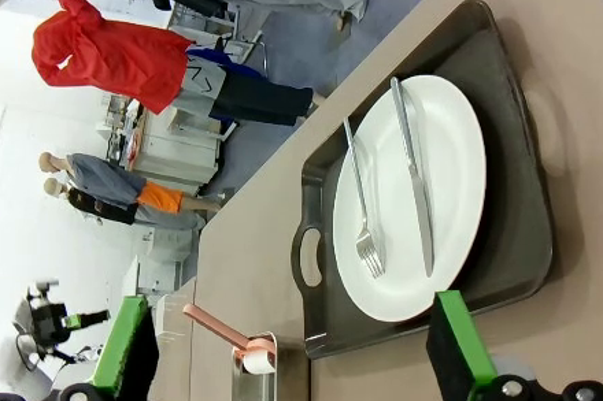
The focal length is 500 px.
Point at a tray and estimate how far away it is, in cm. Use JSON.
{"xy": [506, 270], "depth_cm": 38.0}
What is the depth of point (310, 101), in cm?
286.3
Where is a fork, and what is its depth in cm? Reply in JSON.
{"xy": [365, 248], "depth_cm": 54.6}
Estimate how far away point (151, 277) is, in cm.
536.3
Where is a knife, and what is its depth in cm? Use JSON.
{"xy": [424, 214], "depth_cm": 47.2}
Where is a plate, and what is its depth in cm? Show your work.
Location: (444, 126)
Endpoints: (387, 320), (431, 76)
Span in pixels = √((431 − 387)² + (320 − 76)²) = 248 px
True span ≈ 25.2 cm
Depth = focal length × true span ÷ span in pixels = 500 × 25.2 ÷ 248 = 50.8 cm
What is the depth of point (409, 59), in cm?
52.3
